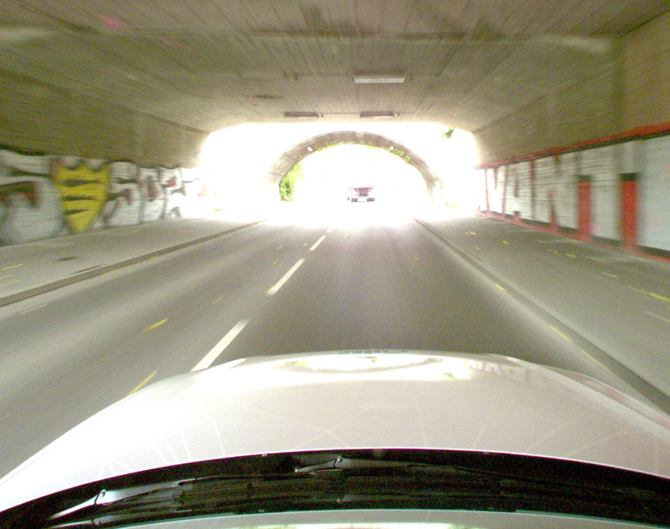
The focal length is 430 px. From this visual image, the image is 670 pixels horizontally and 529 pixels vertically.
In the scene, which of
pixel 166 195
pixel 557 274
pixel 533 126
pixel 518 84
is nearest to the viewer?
pixel 557 274

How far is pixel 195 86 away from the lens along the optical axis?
1384 centimetres

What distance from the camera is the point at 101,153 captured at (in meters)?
13.9

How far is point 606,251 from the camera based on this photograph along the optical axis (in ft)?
29.6

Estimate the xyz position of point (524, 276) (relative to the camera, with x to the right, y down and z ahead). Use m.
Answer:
(3.01, 0.18, 6.76)

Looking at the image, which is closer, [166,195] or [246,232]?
[246,232]

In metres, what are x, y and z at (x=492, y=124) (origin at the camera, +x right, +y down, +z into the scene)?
(7.17, -6.19, 18.33)

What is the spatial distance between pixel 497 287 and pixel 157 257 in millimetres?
7513

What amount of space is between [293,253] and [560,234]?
7.57 meters

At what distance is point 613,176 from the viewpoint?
361 inches

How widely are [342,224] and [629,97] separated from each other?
11.5 m

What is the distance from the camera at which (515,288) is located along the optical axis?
6.13 meters

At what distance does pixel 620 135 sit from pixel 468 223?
7734mm

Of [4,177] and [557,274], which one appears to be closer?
[557,274]

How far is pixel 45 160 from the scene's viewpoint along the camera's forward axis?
11.6 m

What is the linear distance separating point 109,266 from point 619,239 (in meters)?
10.6

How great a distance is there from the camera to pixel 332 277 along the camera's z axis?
770 cm

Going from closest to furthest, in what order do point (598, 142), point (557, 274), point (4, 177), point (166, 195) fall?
point (557, 274), point (598, 142), point (4, 177), point (166, 195)

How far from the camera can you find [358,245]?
456 inches

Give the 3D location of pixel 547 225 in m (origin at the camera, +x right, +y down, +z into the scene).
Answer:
(6.63, -1.17, 12.98)

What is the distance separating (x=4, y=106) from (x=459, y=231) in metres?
12.3

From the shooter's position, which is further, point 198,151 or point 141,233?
point 198,151

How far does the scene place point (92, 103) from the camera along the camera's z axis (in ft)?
43.1
